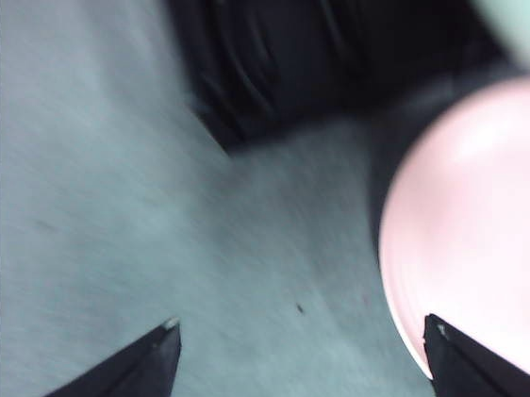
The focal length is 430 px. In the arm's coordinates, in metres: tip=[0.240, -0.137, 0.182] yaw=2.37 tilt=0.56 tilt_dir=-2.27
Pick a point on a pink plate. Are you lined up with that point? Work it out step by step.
Pink plate: pixel (489, 228)
Where the gripper would land: (317, 321)
Offset right in the image ~ 0.111 m
Offset up in the image ~ 0.058 m
Image right, in the arm's axes = (cos(yaw), sin(yaw)) = (cos(2.37), sin(2.37)) = (-0.717, 0.697)
Image up, in the arm's axes = (-sin(yaw), cos(yaw)) = (-0.697, -0.717)
Move = offset right * image right + offset up * image up = 0.111 * (-0.717, 0.697) + 0.058 * (-0.697, -0.717) = (-0.120, 0.036) m
Target = tip + move = (0.240, -0.137) + (-0.120, 0.036) = (0.120, -0.101) m
Distance to move = sqrt((-0.120)**2 + 0.036**2) = 0.125 m
Lined up (within 0.02 m)? 0.125 >= 0.02, so no
